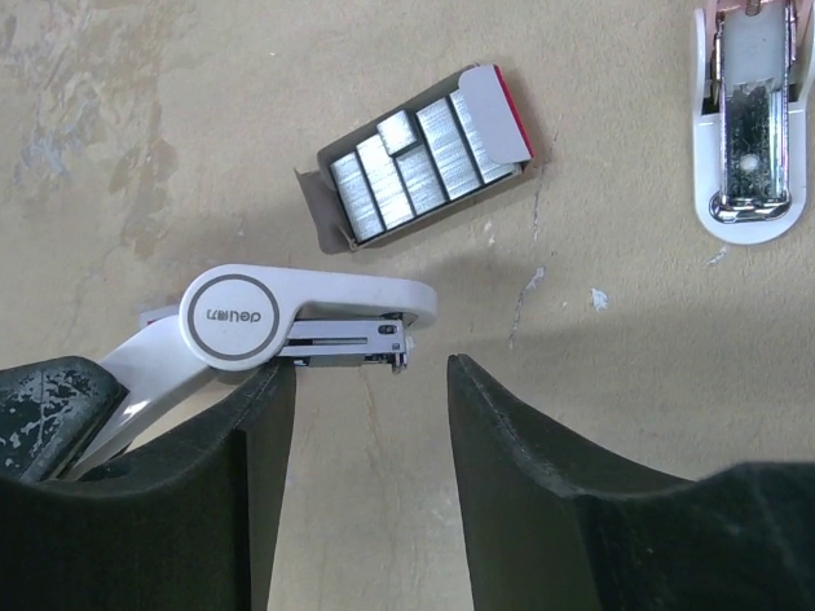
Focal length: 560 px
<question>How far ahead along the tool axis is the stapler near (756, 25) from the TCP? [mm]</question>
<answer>Looks like 65 mm.</answer>
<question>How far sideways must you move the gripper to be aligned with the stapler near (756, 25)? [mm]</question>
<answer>From here, 99 mm right.</answer>
